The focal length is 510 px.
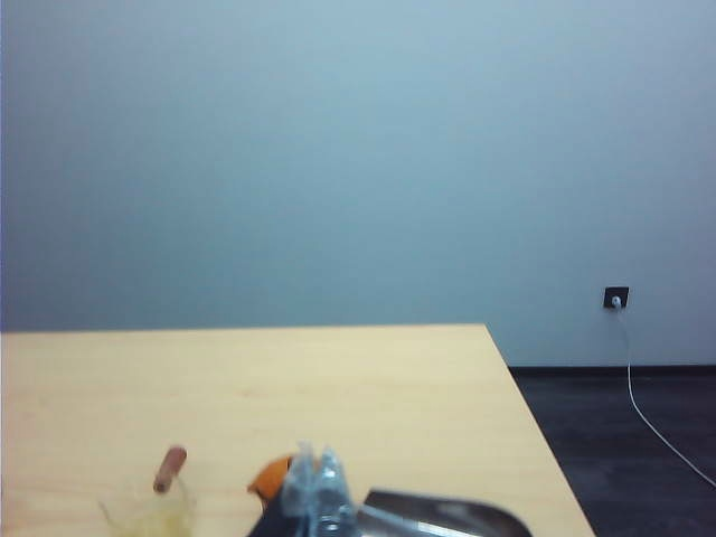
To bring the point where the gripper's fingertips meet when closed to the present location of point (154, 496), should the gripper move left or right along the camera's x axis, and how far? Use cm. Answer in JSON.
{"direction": "left", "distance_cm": 18.7}

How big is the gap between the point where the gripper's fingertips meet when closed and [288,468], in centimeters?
36.9

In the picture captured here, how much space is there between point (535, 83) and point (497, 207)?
1.407ft

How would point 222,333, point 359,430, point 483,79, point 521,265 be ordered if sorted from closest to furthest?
point 359,430
point 222,333
point 483,79
point 521,265

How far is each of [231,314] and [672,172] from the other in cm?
168.8

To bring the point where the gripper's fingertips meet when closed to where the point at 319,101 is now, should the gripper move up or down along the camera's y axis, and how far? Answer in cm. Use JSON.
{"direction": "up", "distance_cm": 58.8}

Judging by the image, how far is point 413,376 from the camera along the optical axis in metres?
0.675

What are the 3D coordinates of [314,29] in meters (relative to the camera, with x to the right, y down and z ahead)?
(-0.158, -0.757, 1.631)

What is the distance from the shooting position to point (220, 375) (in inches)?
27.03

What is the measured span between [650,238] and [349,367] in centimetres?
164.0

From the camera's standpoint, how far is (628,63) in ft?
5.545

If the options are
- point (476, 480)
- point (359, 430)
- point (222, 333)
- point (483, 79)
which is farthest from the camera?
point (483, 79)

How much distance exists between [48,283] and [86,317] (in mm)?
180

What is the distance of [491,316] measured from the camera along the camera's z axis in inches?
77.88

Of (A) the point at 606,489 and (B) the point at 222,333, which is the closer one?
(B) the point at 222,333

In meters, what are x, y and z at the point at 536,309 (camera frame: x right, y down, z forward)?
(0.668, 0.165, 1.980)

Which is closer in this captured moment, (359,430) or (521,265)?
(359,430)

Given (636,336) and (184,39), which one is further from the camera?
(636,336)

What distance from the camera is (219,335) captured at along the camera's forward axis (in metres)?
0.806

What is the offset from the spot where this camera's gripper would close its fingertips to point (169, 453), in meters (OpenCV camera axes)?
(-0.169, 0.133, 0.371)

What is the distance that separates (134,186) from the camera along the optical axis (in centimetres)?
177.7

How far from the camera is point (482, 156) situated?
1.773 meters

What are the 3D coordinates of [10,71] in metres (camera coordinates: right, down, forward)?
(-1.171, -0.648, 1.680)

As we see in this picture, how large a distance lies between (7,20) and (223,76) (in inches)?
28.41

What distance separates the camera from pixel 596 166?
1.802 metres

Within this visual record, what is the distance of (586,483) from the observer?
1.567 meters

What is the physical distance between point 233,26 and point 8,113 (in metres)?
0.830
